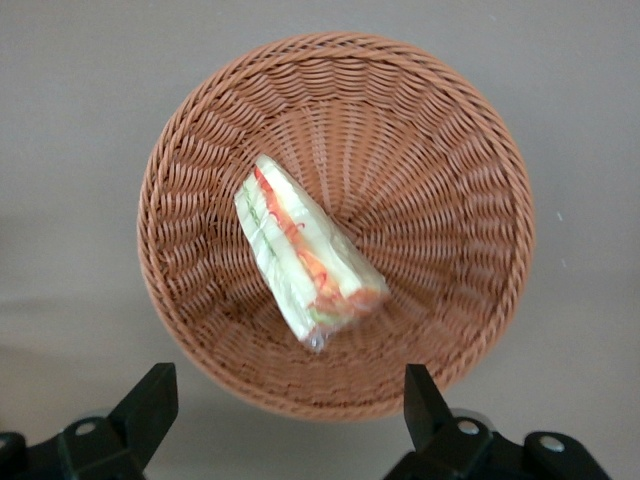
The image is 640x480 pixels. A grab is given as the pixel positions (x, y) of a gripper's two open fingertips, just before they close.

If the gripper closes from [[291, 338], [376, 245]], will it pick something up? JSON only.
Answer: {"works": true}

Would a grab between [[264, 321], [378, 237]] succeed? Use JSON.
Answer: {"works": true}

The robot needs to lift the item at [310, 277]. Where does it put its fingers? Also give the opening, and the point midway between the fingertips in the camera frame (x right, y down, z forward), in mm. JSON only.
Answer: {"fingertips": [[263, 320], [349, 215]], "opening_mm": 87, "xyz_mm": [-11, 15, 241]}

